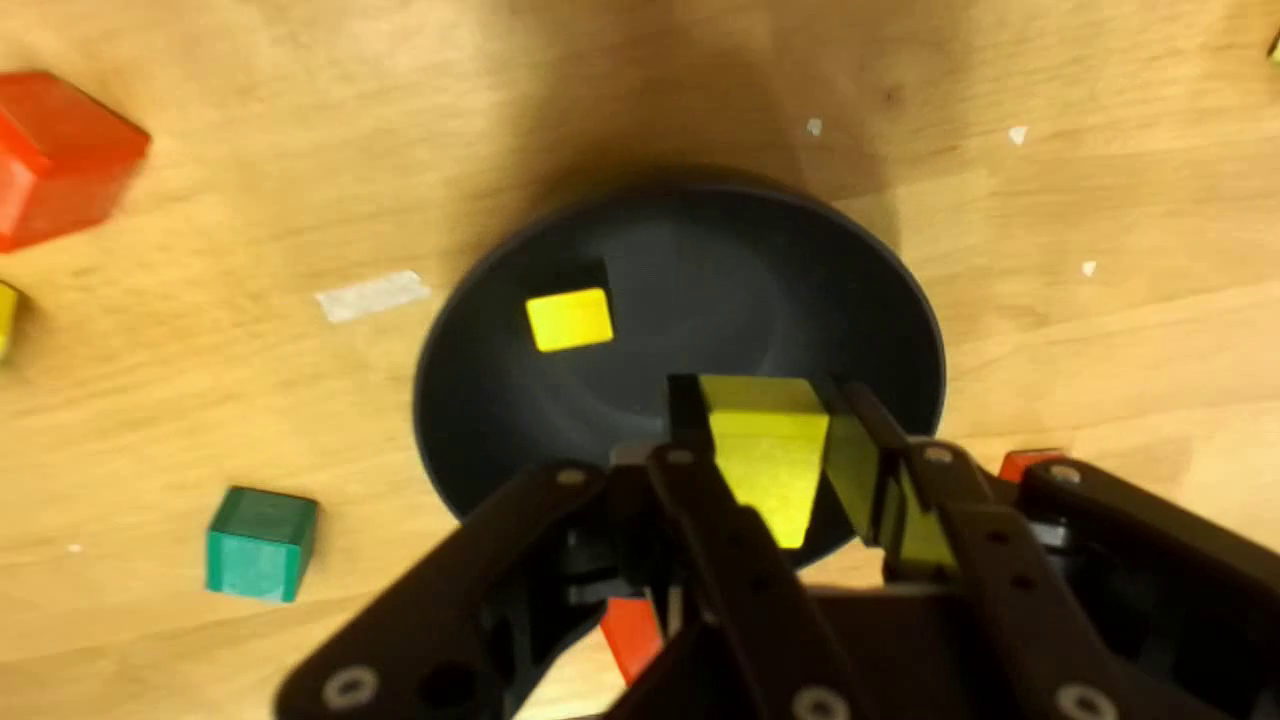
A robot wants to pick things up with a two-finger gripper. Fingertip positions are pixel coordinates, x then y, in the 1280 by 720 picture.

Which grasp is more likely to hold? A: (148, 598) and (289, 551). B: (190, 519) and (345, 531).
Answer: B

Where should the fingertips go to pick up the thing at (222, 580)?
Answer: [[198, 520], [338, 542]]

